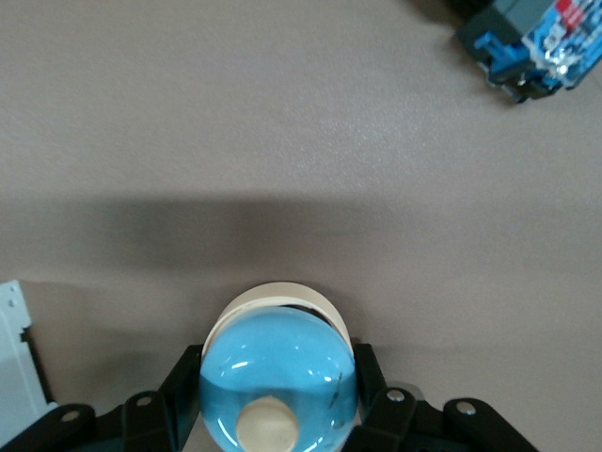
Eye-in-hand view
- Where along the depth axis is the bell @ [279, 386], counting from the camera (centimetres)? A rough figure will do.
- 11 cm from the camera.
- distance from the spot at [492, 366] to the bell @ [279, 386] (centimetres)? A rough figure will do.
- About 10 cm apart.
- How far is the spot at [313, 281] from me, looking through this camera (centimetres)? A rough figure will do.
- The spot at [313, 281] sits about 15 cm away.
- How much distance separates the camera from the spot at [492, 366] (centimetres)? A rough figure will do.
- 16 cm or so.
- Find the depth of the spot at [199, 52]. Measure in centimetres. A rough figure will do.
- 14 cm or so.
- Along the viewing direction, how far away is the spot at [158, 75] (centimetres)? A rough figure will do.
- Close to 14 cm.
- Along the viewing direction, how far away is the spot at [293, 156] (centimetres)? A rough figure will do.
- 15 cm, roughly.
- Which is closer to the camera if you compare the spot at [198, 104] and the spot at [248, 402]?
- The spot at [248, 402] sits closer.
